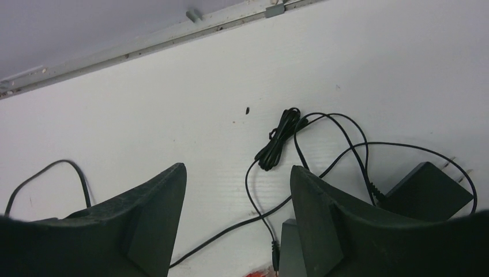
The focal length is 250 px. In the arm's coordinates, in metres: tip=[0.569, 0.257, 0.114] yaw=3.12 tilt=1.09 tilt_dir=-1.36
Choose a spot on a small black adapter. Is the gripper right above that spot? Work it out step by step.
Small black adapter: at (427, 197)
Where the gripper would land: (281, 173)
Error right in the image ≈ 0.111 m
Error up in the image ≈ -0.020 m
Image right, in the arm's axes = (cos(yaw), sin(yaw)) = (cos(3.12), sin(3.12)) = (-1.000, 0.022)
Image up, in the arm's axes = (-sin(yaw), cos(yaw)) = (-0.022, -1.000)
Move = error right · image right + error up · image up = 0.111 · (-1.000, 0.022) + (-0.020) · (-0.022, -1.000) = (-0.111, 0.022) m
New position = tip + move = (0.569, 0.257) + (-0.111, 0.022) = (0.458, 0.279) m
Length of the move = √((-0.111)² + 0.022²) = 0.113 m
Lined up (within 0.02 m)? 0.113 ≥ 0.02, so no
